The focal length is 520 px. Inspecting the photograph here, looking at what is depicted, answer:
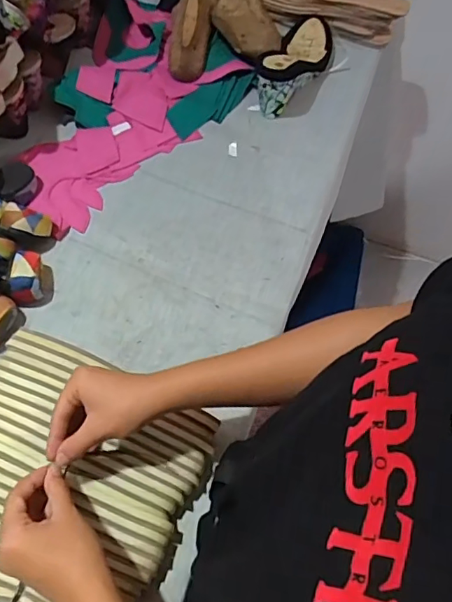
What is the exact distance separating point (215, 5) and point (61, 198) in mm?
416

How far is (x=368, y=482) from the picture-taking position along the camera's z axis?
0.221 metres

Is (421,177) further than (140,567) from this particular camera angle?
Yes

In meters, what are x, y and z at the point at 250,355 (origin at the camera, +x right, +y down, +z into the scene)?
(0.020, 0.045, 0.437)

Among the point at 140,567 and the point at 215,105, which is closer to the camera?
the point at 140,567

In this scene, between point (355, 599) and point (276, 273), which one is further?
point (276, 273)

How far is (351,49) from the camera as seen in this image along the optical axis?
84.6 cm

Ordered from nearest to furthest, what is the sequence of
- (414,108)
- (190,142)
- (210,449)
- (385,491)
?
1. (385,491)
2. (210,449)
3. (190,142)
4. (414,108)

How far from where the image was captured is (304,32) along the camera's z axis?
2.733 ft

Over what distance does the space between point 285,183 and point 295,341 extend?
14.08 inches

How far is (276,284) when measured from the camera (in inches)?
25.92

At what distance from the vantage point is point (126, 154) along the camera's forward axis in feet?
2.435

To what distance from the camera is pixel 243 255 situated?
67.7cm

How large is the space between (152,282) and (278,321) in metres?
0.165

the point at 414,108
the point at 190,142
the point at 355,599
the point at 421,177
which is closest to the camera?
the point at 355,599

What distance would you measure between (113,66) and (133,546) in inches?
27.31

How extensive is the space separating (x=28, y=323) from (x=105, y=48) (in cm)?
51.5

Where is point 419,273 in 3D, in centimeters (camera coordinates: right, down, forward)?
(53.4, -7.8, 148.0)

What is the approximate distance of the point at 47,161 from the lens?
742 millimetres

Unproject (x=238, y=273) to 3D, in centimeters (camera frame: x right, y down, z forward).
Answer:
(1.6, -3.5, 66.5)

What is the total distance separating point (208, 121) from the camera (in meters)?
0.781

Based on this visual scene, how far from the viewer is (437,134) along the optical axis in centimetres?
123.6

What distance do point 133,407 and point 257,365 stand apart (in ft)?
0.357
